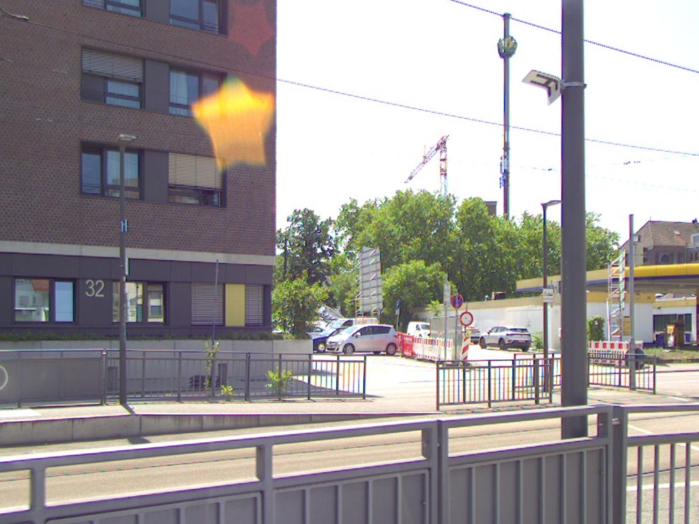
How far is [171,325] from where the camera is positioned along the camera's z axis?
22425mm

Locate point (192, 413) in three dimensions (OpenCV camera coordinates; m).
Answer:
(-2.49, 2.31, 10.58)

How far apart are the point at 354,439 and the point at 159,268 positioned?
14.6 meters

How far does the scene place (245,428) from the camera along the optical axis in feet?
33.9

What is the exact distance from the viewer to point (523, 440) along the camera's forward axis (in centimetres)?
946

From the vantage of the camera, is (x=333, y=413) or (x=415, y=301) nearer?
(x=333, y=413)

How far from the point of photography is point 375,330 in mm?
36129

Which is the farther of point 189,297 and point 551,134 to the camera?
point 189,297

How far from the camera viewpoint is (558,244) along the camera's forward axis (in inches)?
121

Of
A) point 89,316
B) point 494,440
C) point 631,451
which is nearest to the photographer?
point 631,451

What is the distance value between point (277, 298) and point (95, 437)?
16239 millimetres

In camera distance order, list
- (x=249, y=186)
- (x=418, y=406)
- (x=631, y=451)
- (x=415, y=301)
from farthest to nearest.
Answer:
1. (x=415, y=301)
2. (x=249, y=186)
3. (x=418, y=406)
4. (x=631, y=451)

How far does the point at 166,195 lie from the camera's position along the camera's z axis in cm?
2305

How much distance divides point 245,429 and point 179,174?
1465 centimetres

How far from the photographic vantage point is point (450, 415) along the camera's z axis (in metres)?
12.1

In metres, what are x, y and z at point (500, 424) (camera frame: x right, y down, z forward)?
(2.43, 2.54, 11.16)

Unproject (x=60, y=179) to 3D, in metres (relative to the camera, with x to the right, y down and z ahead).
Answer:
(-8.97, -2.44, 20.84)

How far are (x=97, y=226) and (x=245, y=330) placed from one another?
18.8 feet

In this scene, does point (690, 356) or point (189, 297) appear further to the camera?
point (690, 356)

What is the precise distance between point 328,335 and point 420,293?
37468 mm

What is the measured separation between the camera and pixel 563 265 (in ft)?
10.2

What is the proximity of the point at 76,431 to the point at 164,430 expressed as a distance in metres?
1.27

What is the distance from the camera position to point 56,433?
9402 millimetres
